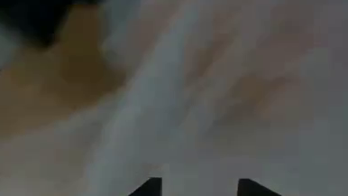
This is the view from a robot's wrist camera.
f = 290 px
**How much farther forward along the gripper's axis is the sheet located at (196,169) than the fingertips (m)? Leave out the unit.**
0.077

